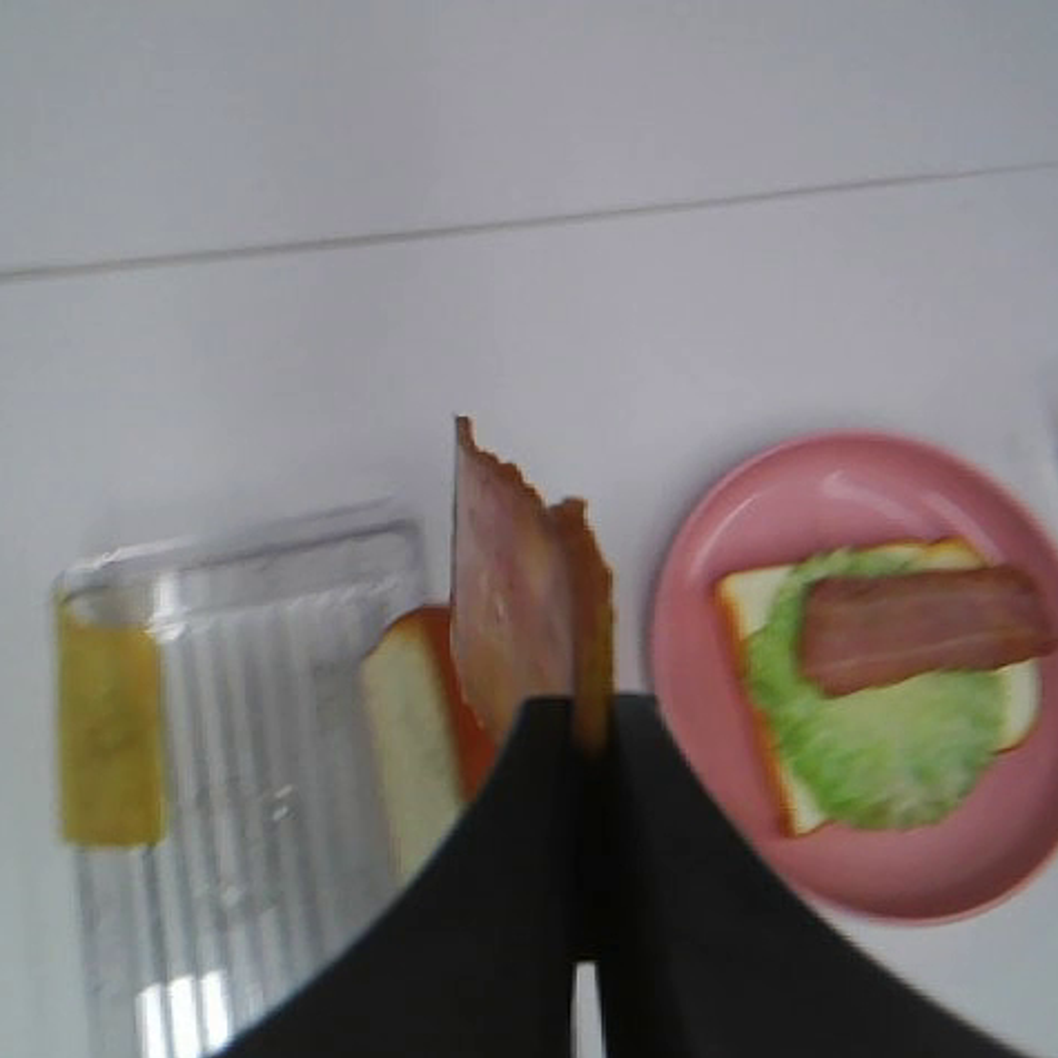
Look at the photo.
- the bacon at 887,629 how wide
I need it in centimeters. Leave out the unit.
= 4.3
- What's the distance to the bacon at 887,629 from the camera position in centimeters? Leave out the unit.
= 47.1
